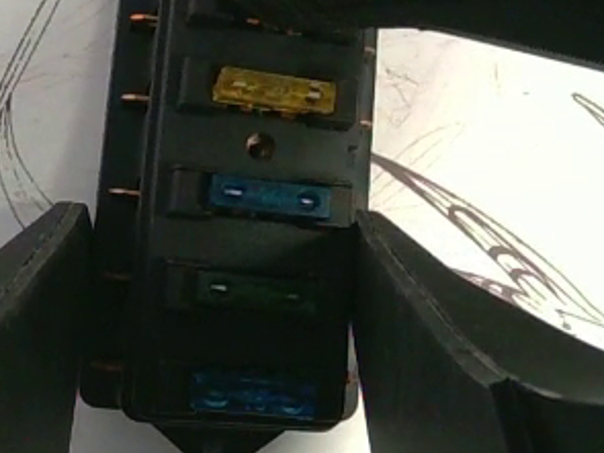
Prompt: nearer the camera? the surface at (19,347) or the surface at (259,111)
Response: The surface at (19,347)

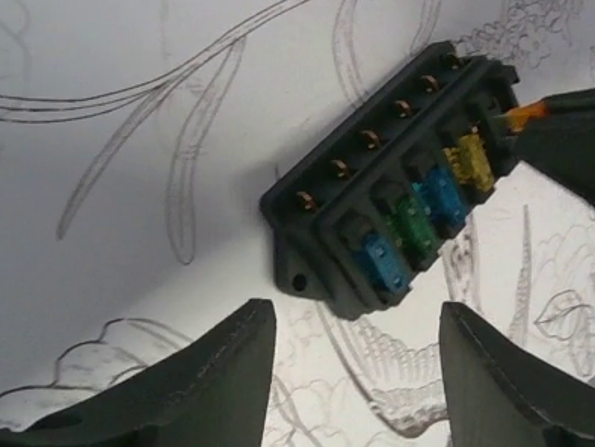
Prompt: nearer the camera? the surface at (307,129) or the surface at (112,316)
Response: The surface at (112,316)

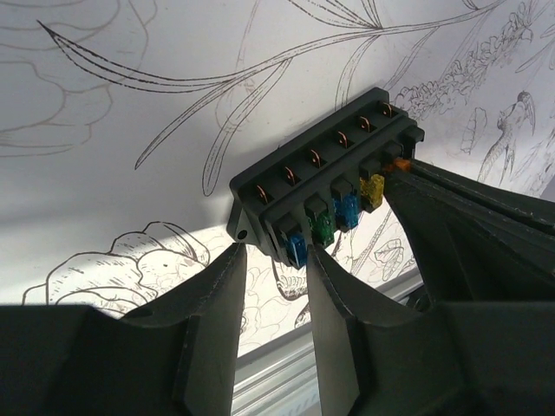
Prompt: nearer the camera? the surface at (354,135) or the surface at (291,36)
Response: The surface at (291,36)

